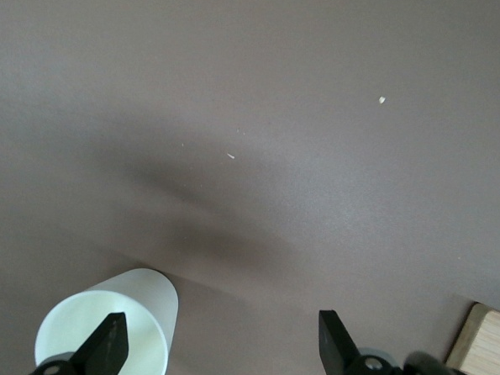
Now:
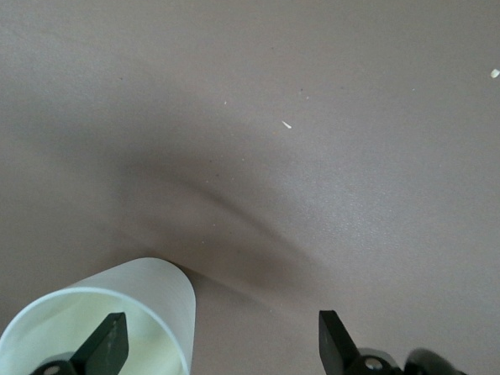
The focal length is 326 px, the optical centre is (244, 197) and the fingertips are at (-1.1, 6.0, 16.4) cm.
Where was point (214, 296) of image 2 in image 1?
[196, 296]
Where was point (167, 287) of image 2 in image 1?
[156, 290]
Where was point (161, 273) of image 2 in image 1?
[150, 280]
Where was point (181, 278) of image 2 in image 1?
[166, 283]
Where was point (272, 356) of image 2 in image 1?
[249, 338]
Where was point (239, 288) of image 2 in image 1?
[222, 287]
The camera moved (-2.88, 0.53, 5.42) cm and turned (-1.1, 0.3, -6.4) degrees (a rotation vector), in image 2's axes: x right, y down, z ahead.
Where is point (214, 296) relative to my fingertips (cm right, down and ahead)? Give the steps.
Same point in image 1: (196, 296)
Lens distortion: small
With the camera's turn undone = (196, 296) rotated by (1.1, -0.3, 6.4) degrees = (184, 283)
Parallax in x = 184 − 214 = -30 px
Pixels from centre = 184 − 244 = -60 px
Depth = (focal length × move right − pixels from centre × move ahead) / parallax = (326 × (-2.88) − (-60) × 5.42) / (-30) = (-938.88 − (-325.2)) / (-30) = -613.68 / (-30) = 20.5 cm
Right of the camera = (x − centre x) × depth / focal length = (214 − 244) × 20.5 / 326 = -1.9 cm
Down from the camera = (y − centre y) × depth / focal length = (296 − 197) × 20.5 / 326 = 6.2 cm
From the fingertips = (right, down, depth) − fingertips = (-1.9, 6.2, 20.5) − (-1.1, 6.0, 16.4) = (-0.8, 0.2, 4.1) cm
Between the fingers? no
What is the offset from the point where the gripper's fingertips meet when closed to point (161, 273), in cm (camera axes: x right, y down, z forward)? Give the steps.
Same point in image 1: (150, 280)
Lens distortion: small
With the camera's turn undone = (150, 280) rotated by (1.1, -0.3, 6.4) degrees = (140, 262)
Parallax in x = 140 − 161 = -21 px
Pixels from centre = 140 − 244 = -104 px
Depth = (focal length × move right − pixels from centre × move ahead) / parallax = (326 × (-2.88) − (-104) × 5.42) / (-21) = (-938.88 − (-563.68)) / (-21) = -375.2 / (-21) = 17.9 cm
Right of the camera = (x − centre x) × depth / focal length = (161 − 244) × 17.9 / 326 = -4.6 cm
Down from the camera = (y − centre y) × depth / focal length = (273 − 197) × 17.9 / 326 = 4.2 cm
From the fingertips = (right, down, depth) − fingertips = (-4.6, 4.2, 17.9) − (-1.1, 6.0, 16.4) = (-3.5, -1.8, 1.5) cm
Between the fingers? no
